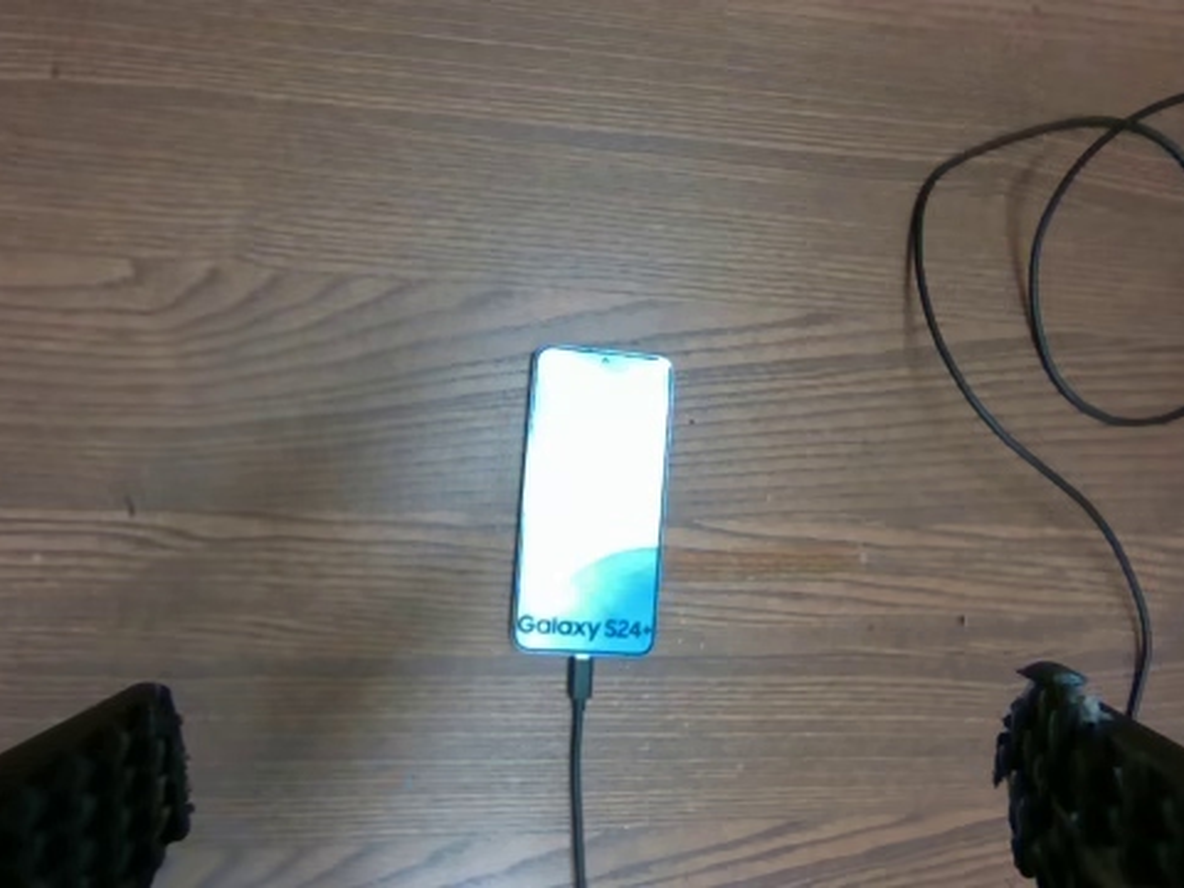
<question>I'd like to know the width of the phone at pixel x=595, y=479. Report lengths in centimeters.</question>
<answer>~7.5 centimeters.</answer>
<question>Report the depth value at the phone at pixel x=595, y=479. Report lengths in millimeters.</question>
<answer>~419 millimeters.</answer>
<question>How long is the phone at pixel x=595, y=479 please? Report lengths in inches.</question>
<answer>~6.2 inches.</answer>
